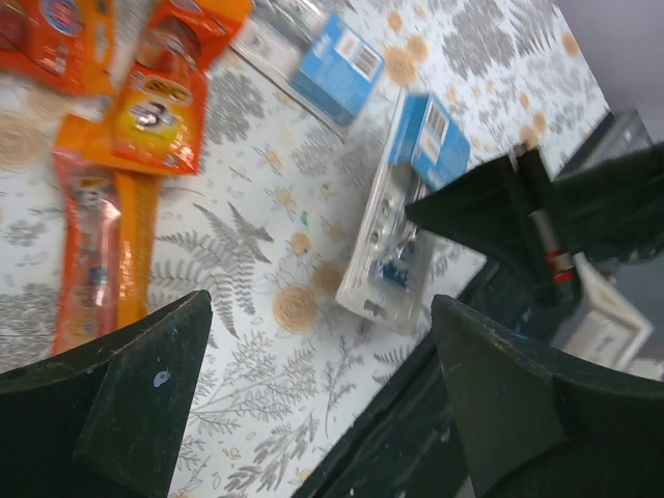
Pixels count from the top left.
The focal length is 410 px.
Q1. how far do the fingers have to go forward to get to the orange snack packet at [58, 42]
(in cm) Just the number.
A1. 19.5

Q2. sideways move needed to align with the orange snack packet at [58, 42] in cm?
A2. 17.6 to the left

